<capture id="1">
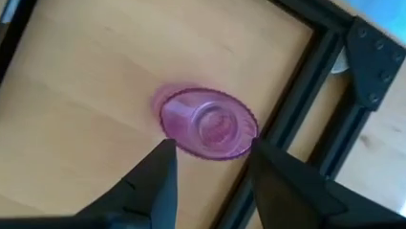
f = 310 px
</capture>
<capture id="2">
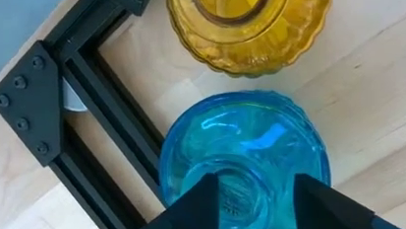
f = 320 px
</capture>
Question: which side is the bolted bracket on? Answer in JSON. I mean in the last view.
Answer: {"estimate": "left"}

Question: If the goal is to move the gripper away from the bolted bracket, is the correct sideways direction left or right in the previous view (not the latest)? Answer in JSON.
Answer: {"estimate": "left"}

